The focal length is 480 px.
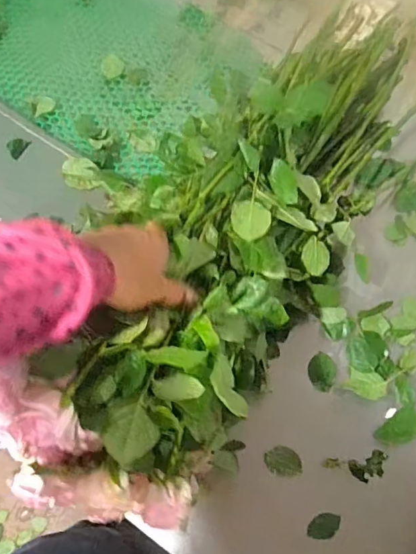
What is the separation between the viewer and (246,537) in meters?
0.923

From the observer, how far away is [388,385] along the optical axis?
59.0cm

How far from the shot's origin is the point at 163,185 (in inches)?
22.78

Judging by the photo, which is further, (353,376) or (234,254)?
(353,376)

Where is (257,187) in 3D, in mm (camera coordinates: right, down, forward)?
(59, -105, 559)

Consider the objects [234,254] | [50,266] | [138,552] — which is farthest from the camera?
[138,552]

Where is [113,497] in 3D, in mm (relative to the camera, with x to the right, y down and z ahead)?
(-75, 175, 375)

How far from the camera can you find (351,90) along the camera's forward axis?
66.0 centimetres

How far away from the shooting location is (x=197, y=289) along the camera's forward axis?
51.1 centimetres

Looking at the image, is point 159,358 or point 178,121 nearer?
point 159,358

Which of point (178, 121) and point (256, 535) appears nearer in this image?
point (178, 121)

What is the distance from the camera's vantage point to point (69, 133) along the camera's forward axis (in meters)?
0.732

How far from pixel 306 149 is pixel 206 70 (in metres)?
0.246

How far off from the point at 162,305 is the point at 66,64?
0.517m

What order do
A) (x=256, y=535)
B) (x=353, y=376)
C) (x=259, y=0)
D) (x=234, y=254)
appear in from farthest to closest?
1. (x=256, y=535)
2. (x=259, y=0)
3. (x=353, y=376)
4. (x=234, y=254)

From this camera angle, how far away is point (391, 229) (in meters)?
0.659

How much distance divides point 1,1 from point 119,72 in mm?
264

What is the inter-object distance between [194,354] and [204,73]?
0.534 meters

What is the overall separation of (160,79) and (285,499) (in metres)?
0.800

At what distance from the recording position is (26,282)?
34.0 centimetres

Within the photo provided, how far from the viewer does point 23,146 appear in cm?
69.9

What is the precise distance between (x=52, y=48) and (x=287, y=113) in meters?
0.439

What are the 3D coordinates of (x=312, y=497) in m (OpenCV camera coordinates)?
(0.202, 0.425, 0.904)
